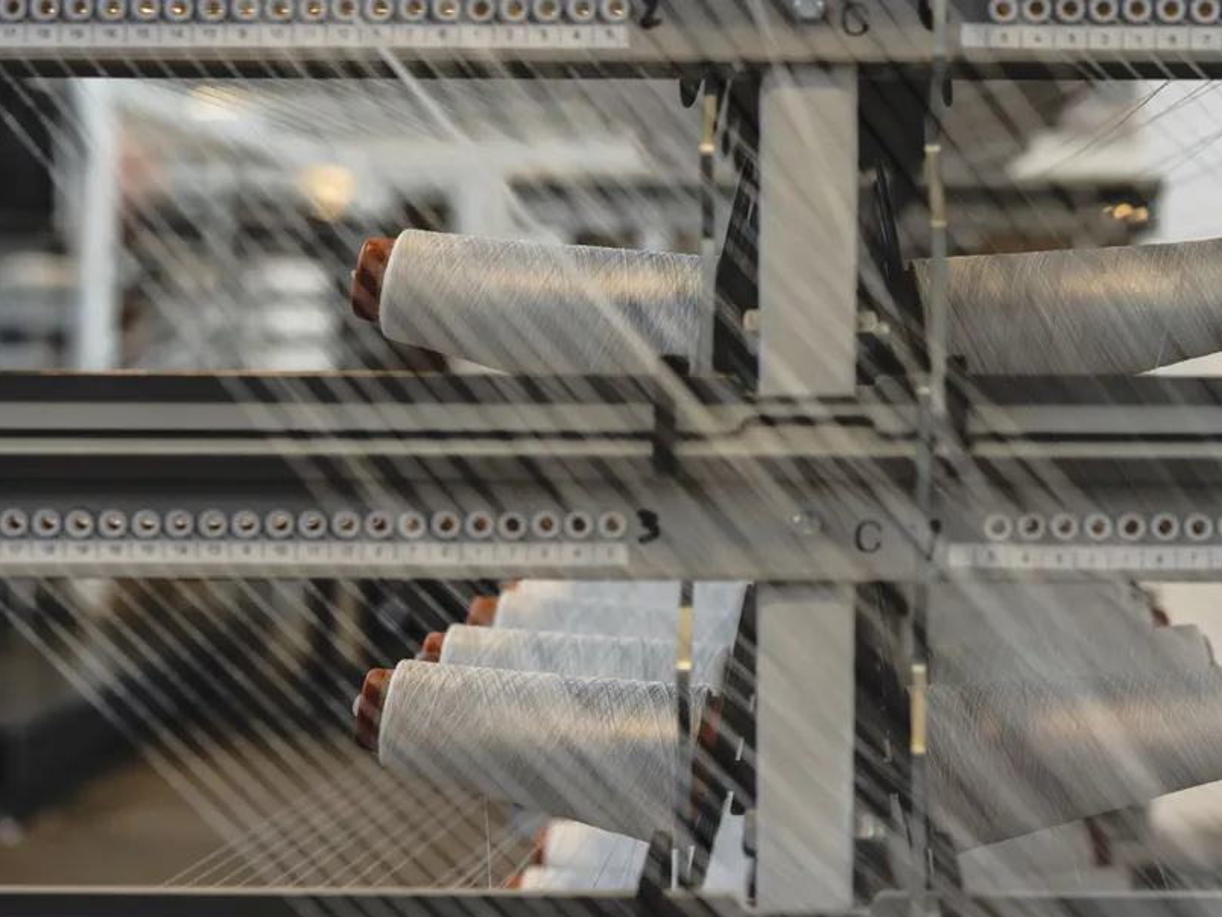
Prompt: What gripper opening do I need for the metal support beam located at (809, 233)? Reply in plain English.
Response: The span of the metal support beam located at (809, 233) from edge to edge is 5.7cm.

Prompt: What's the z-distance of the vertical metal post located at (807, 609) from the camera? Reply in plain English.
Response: The camera sees the vertical metal post located at (807, 609) at a depth of 108.0cm.

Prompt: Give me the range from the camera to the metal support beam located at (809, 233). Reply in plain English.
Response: Looking through the camera, the metal support beam located at (809, 233) is about 107.2cm away.

